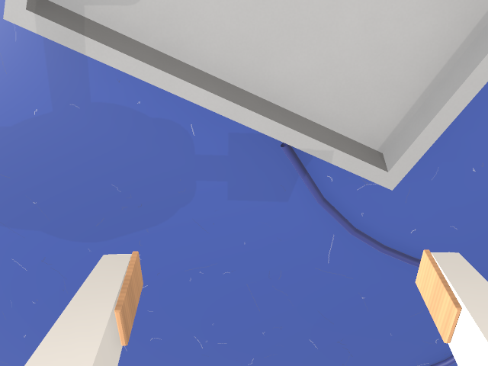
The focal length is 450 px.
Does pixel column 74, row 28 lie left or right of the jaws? left
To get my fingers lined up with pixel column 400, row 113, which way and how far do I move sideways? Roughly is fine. right 5 centimetres
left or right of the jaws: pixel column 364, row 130 right
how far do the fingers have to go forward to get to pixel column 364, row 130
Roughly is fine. 8 centimetres
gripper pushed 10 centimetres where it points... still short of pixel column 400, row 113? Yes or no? no
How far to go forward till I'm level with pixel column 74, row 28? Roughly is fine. 7 centimetres
